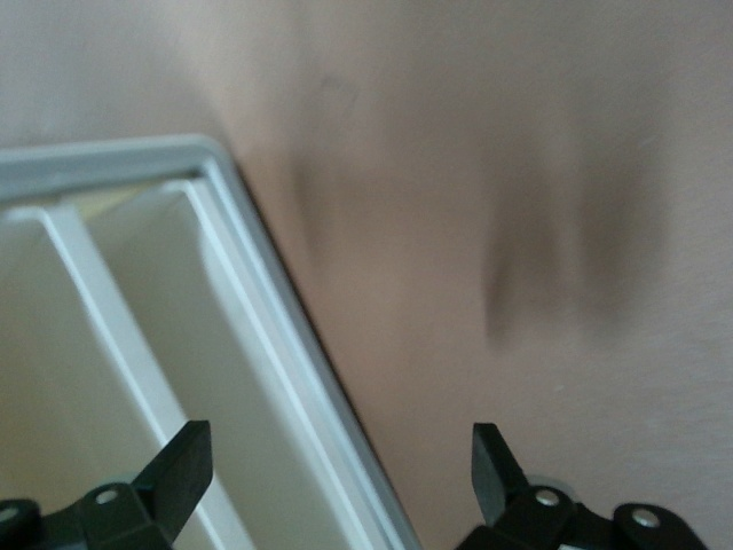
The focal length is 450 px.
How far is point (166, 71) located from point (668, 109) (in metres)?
0.24

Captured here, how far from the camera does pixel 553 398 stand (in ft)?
0.59

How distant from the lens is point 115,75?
273mm

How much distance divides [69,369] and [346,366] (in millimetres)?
149

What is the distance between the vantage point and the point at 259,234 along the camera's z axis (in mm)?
237

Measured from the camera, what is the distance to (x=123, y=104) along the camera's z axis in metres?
0.28

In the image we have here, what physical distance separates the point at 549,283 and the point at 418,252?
0.06 meters

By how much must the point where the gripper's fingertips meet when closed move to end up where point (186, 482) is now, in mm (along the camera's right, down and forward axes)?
(-44, -2, -35)

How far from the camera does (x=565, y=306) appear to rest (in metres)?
0.17

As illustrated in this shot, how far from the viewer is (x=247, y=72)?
216 millimetres

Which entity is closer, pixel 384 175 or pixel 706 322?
pixel 706 322

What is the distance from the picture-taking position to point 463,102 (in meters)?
0.16

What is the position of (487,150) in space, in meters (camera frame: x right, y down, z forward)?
(0.044, -0.048, 0.165)

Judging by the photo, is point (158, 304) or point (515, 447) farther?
point (158, 304)

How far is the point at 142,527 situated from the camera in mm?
87

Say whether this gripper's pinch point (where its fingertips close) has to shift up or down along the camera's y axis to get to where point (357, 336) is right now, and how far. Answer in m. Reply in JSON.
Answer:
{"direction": "up", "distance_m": 0.033}

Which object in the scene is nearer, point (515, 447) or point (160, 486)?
point (160, 486)

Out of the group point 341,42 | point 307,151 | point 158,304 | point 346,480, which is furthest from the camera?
point 158,304

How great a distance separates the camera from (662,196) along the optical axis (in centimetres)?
13.9

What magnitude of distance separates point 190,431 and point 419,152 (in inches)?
5.20

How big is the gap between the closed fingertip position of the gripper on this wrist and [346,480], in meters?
0.09

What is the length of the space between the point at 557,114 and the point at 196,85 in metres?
0.19

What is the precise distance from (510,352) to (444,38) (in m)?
0.12

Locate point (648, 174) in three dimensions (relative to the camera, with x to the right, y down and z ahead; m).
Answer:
(0.088, -0.033, 0.140)

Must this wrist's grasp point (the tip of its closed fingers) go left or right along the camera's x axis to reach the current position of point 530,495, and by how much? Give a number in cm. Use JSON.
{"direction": "right", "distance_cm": 4.9}

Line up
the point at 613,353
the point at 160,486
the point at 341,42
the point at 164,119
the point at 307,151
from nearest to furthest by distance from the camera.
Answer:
1. the point at 160,486
2. the point at 613,353
3. the point at 341,42
4. the point at 307,151
5. the point at 164,119

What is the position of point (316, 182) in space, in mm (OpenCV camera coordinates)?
(-26, -47, 215)
